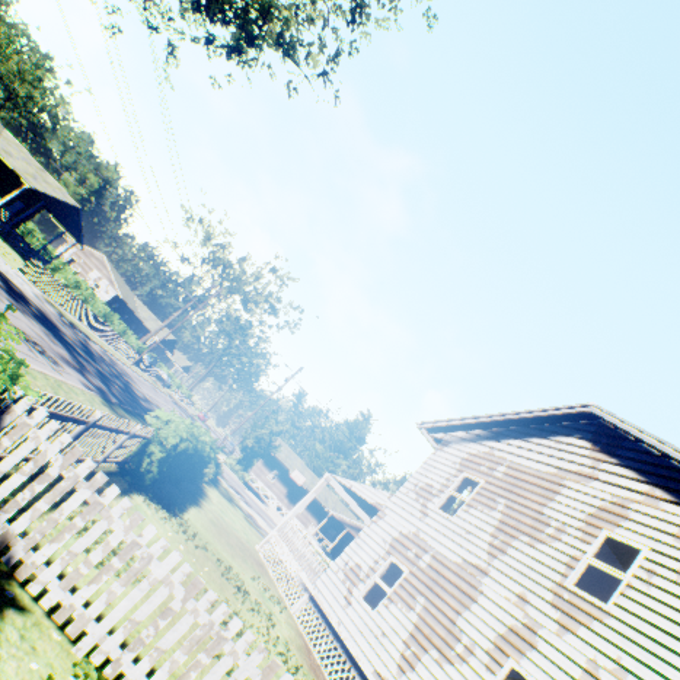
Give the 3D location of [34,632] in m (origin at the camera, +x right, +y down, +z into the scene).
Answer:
(-2.89, 2.78, 4.21)

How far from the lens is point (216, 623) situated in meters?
4.72

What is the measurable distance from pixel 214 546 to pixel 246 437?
3274 cm

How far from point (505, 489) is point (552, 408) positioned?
2.82 m

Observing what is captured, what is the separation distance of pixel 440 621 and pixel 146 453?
8.26 m

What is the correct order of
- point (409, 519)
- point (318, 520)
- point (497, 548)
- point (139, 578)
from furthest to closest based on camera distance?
1. point (318, 520)
2. point (409, 519)
3. point (497, 548)
4. point (139, 578)

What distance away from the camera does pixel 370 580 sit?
13688mm

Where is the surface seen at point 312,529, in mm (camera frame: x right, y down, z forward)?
(-3310, 22278, 53181)

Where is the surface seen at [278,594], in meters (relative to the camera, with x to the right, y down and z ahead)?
(-2.12, 8.78, 15.49)

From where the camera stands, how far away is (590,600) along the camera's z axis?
30.7 ft

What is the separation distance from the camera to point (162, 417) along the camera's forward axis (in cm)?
1166

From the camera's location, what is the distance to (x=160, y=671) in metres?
4.52

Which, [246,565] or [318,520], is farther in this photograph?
[318,520]

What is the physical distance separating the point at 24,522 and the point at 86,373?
53.0 ft

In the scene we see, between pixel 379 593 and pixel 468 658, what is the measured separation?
21.5 feet

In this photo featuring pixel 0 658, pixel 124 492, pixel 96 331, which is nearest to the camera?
pixel 0 658

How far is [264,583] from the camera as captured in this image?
15.0 meters

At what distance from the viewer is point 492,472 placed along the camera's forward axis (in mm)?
14192

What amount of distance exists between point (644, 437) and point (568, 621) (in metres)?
4.65

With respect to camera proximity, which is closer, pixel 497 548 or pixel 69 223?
pixel 497 548

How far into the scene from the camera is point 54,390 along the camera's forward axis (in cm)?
1176

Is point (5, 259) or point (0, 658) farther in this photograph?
point (5, 259)

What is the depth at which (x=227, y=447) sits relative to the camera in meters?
77.9
